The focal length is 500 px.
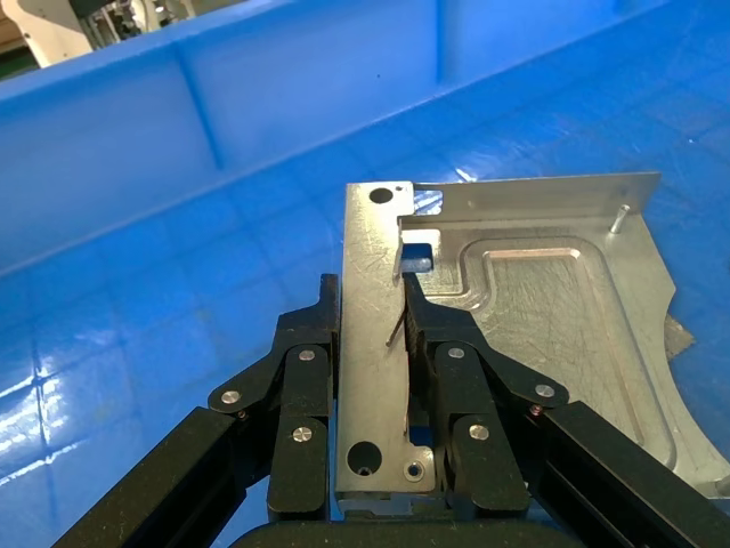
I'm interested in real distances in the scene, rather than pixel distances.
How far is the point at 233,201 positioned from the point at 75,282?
10.6cm

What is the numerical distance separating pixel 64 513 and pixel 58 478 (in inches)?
0.64

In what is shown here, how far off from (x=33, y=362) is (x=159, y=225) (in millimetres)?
107

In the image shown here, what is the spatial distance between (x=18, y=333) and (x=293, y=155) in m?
0.20

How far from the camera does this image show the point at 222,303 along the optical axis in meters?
0.26

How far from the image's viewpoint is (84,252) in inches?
11.77

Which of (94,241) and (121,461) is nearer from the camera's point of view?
(121,461)

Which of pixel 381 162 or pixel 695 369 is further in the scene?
pixel 381 162

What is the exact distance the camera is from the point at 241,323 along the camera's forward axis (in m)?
0.26

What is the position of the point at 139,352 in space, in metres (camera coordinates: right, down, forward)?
(-0.116, 0.040, 0.248)

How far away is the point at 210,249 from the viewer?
291 mm

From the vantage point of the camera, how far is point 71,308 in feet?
0.89

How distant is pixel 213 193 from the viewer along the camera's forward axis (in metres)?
0.32

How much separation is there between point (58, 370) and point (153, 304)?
5.7cm

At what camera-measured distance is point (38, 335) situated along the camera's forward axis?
0.26 metres

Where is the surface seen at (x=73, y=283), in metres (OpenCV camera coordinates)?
(-0.173, 0.006, 0.283)

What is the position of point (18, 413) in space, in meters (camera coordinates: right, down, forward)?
(-0.170, 0.069, 0.230)

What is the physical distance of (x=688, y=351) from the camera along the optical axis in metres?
0.23

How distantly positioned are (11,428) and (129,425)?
0.06m

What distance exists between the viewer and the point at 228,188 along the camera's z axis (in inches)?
12.83
